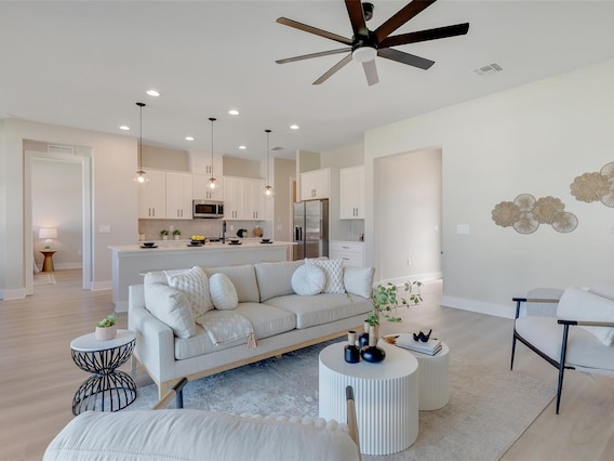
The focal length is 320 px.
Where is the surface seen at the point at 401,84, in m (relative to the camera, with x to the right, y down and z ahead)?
(1.19, -1.84, 4.11)

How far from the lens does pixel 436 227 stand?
7.45 metres

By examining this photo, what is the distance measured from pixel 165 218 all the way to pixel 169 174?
975 mm

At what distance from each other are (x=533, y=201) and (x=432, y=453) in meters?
3.64

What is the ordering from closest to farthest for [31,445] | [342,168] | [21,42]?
[31,445]
[21,42]
[342,168]

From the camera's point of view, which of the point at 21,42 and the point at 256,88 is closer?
the point at 21,42

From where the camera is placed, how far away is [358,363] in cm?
199

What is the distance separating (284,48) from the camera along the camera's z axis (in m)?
3.24

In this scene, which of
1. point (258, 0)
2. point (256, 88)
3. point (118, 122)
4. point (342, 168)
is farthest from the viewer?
point (342, 168)

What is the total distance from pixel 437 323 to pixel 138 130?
6.00m

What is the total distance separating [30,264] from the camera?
5.62 m

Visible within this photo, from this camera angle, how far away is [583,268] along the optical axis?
3.82 m

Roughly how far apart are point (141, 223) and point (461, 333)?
666 centimetres

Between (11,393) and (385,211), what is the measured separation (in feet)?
18.7

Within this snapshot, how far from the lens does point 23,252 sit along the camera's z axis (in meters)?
5.48

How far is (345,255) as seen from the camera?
685 cm

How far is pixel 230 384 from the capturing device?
2554 millimetres

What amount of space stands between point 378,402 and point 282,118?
4642 millimetres

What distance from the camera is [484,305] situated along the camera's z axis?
4636 millimetres

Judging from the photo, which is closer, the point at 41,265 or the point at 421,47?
the point at 421,47

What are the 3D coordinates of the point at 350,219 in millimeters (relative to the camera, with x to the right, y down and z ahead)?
(954, -248, 7093)

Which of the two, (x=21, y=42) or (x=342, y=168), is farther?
(x=342, y=168)

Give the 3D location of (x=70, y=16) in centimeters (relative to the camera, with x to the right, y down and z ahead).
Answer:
(-201, -181, 273)
